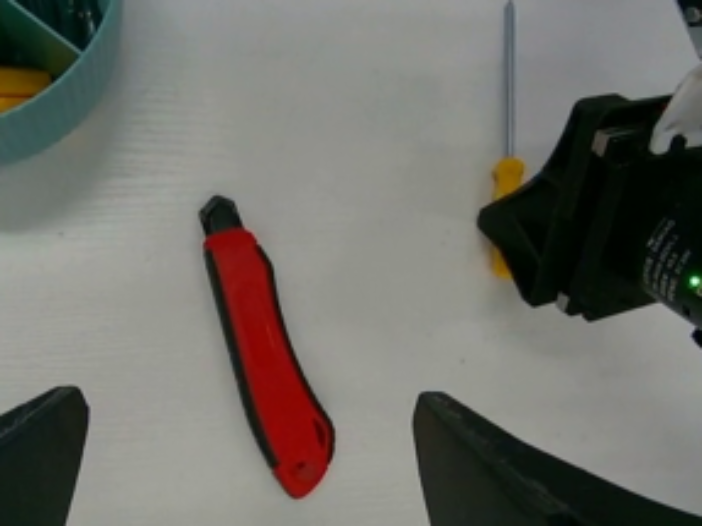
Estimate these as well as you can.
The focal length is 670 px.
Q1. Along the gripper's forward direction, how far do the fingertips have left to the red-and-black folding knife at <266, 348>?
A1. 12.4 centimetres.

